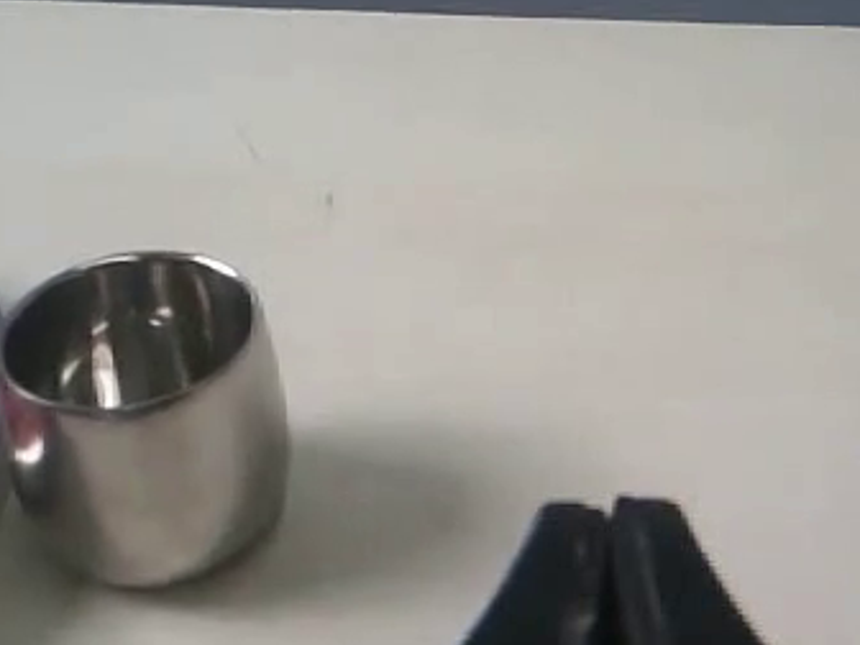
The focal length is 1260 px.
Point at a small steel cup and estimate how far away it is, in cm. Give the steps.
Location: (185, 410)
Opposite edges: (123, 257), (169, 581)
Size in the image = sqrt((169 - 123)^2 + (581 - 257)^2) = 327 px
Real size: about 9.2 cm
Depth = focal length * real size / size in the image = 1260 * 9.2 / 327 = 35.4 cm
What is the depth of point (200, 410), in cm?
32.5
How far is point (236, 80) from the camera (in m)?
0.593
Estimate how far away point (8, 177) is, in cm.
51.8
